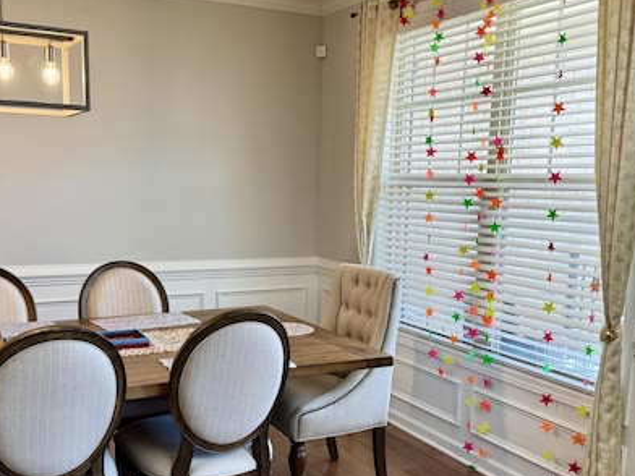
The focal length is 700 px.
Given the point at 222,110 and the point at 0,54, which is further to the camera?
the point at 222,110

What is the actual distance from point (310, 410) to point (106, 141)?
2257mm

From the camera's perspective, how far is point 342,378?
331 centimetres

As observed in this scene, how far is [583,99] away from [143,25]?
2686 millimetres

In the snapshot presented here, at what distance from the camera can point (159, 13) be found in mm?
4406

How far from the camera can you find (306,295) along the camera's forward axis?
5.05m

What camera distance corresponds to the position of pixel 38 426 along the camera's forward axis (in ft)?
6.61

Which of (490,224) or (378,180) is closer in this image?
(490,224)

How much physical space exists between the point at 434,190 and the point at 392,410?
1398 millimetres

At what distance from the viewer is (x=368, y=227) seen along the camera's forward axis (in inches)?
171

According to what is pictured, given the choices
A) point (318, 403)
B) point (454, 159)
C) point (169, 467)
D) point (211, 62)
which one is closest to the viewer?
point (169, 467)

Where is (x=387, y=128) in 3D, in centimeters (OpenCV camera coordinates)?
(43, -66, 428)

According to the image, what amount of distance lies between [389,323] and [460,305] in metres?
0.63

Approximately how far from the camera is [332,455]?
12.0 feet

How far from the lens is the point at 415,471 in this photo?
3572 mm

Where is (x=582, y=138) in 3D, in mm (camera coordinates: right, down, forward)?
(1138, -426, 3060)

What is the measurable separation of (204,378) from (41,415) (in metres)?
0.53

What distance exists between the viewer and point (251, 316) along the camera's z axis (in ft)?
7.67

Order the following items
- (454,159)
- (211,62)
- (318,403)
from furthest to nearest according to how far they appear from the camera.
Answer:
(211,62) → (454,159) → (318,403)

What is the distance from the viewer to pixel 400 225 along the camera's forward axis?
165 inches

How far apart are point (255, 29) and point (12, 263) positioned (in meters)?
2.17

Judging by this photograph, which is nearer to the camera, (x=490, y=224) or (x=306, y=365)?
(x=306, y=365)

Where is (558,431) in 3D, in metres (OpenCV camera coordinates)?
(1.09, 0.88, 3.17)
